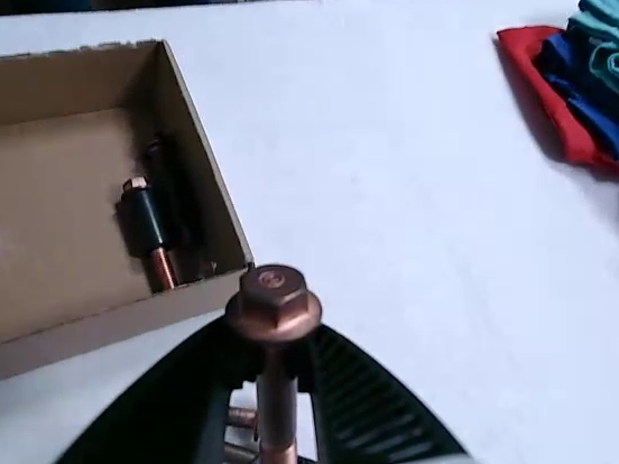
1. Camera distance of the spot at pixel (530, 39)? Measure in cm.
46.6 cm
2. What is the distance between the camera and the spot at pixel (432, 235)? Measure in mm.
350 mm
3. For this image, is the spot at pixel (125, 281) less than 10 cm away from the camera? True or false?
False
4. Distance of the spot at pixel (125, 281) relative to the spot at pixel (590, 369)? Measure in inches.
11.6 in
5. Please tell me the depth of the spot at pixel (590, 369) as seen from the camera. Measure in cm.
33.1 cm
